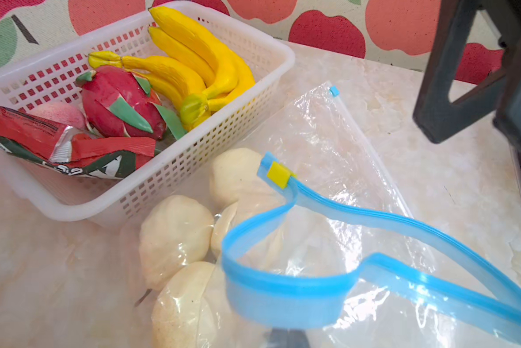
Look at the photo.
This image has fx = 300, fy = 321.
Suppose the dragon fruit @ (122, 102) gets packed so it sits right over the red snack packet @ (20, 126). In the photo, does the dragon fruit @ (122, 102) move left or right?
Left.
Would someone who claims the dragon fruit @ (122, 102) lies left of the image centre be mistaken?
No.
